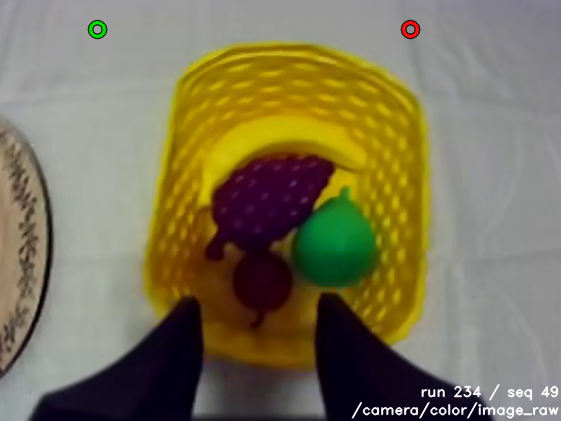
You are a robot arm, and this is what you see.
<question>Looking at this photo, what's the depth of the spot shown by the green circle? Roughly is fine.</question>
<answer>0.41 m.</answer>
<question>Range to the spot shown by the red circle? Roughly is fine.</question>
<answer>0.44 m.</answer>
